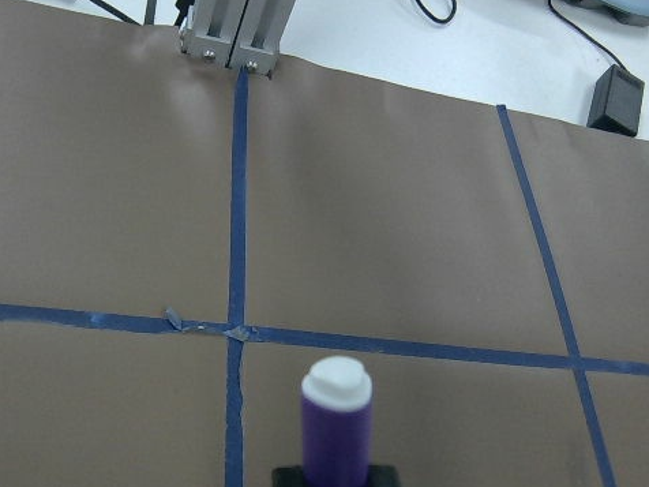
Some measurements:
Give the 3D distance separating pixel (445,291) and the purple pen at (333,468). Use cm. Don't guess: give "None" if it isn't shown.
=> A straight line from pixel (445,291) to the purple pen at (333,468) would be 29.3 centimetres long.
